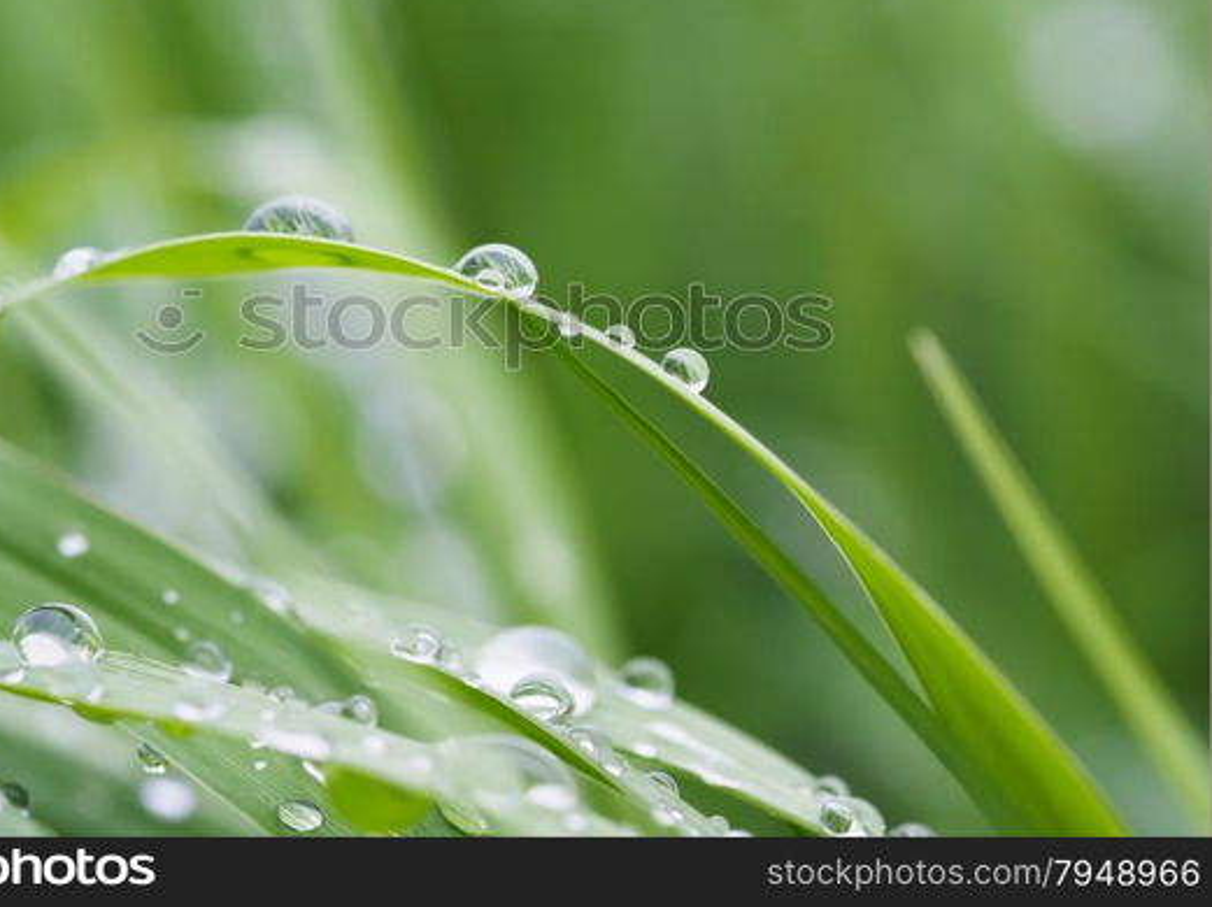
Is the camera more than 0.06m away from the reflective water bead at 538,661? Yes
Estimate, in the real 3D scene, the distance from the reflective water bead at 538,661 to the water droplet at 508,773. 0.016m
distance from camera to the spot at pixel 264,247? 0.102m
The green grass blade at 1068,582 is how far from the spot at pixel 264,247? 0.043m
Depth estimate for the green grass blade at 1068,582, please. 0.120m
How far from the camera would you say the water droplet at 508,773 is? 0.095m
depth of the spot at pixel 154,589 0.108m
Now find how far the spot at pixel 154,589 is from the spot at pixel 929,684. 0.032m
